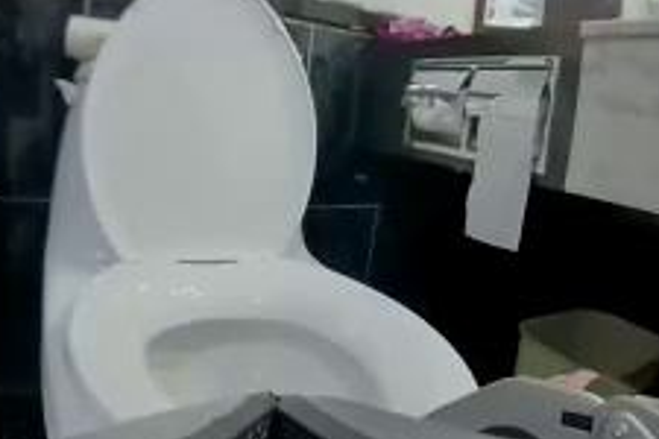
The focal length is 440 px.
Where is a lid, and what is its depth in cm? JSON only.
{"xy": [197, 109], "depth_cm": 64.5}
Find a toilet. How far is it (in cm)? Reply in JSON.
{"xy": [183, 285], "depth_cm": 54.0}
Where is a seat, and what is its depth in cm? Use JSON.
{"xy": [162, 338], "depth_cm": 48.9}
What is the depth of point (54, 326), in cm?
42.4
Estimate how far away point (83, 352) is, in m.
0.356
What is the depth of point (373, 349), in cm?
45.1
